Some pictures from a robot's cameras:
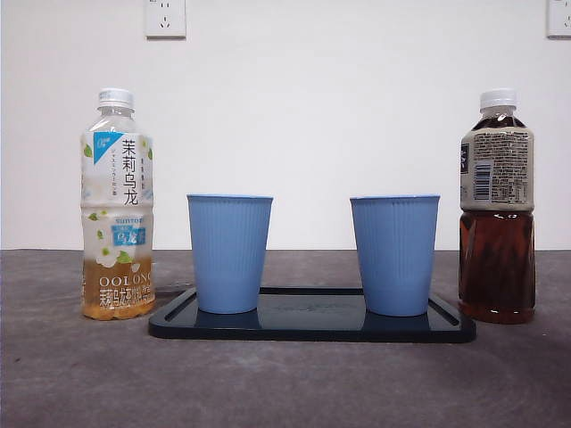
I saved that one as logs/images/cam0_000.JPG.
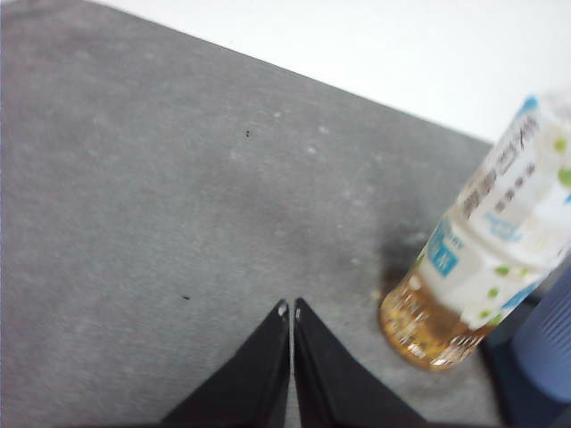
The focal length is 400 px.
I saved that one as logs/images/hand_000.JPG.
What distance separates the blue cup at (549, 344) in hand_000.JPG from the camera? The camera is 10.9 inches from the blue cup at (549, 344) in hand_000.JPG.
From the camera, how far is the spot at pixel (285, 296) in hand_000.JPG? Roughly 10.9 inches.
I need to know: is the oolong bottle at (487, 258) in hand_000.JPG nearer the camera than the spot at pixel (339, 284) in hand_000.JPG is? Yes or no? Yes
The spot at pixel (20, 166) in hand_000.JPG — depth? Approximately 11.5 inches.
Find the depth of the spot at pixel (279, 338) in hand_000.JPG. Depth: 3.8 inches.
